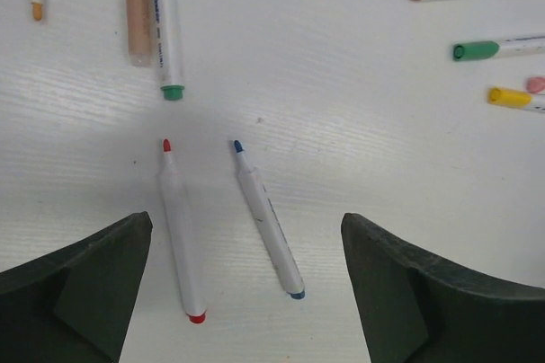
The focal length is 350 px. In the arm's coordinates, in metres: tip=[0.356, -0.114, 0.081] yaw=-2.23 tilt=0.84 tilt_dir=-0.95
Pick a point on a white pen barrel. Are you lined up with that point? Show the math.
White pen barrel: pixel (254, 190)
Going straight down, the gripper lands at: (215, 197)
Error right in the image ≈ 0.022 m
Error up in the image ≈ 0.004 m
Image right, in the arm's axes = (cos(yaw), sin(yaw)) = (cos(-2.23), sin(-2.23)) = (-0.612, -0.790)
Image up, in the arm's axes = (-sin(yaw), cos(yaw)) = (0.790, -0.612)
Move = error right · image right + error up · image up = 0.022 · (-0.612, -0.790) + 0.004 · (0.790, -0.612) = (-0.010, -0.020) m
New position = tip + move = (0.356, -0.114) + (-0.010, -0.020) = (0.346, -0.134) m
Length of the move = √((-0.010)² + (-0.020)²) = 0.022 m
Lined up (within 0.02 m)? 0.022 ≥ 0.02, so no
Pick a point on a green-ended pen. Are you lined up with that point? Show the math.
Green-ended pen: pixel (476, 50)
Going straight down, the gripper lands at: (215, 197)
Error right in the image ≈ 0.185 m
Error up in the image ≈ 0.098 m
Image right, in the arm's axes = (cos(yaw), sin(yaw)) = (cos(-2.23), sin(-2.23)) = (-0.612, -0.790)
Image up, in the arm's axes = (-sin(yaw), cos(yaw)) = (0.790, -0.612)
Move = error right · image right + error up · image up = 0.185 · (-0.612, -0.790) + 0.098 · (0.790, -0.612) = (-0.036, -0.206) m
New position = tip + move = (0.356, -0.114) + (-0.036, -0.206) = (0.320, -0.320) m
Length of the move = √((-0.036)² + (-0.206)²) = 0.209 m
Lined up (within 0.02 m)? 0.209 ≥ 0.02, so no
